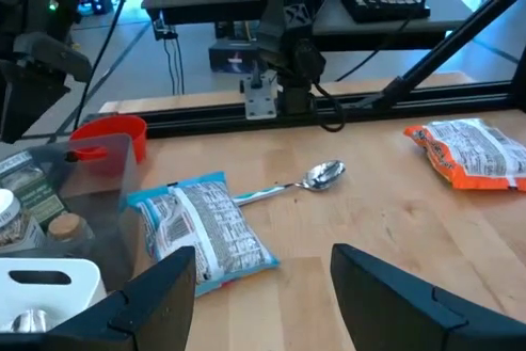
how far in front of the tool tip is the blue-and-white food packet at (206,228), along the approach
217 millimetres

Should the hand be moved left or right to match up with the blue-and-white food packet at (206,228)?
left

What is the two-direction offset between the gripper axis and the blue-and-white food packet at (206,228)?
33 millimetres left, 94 millimetres down

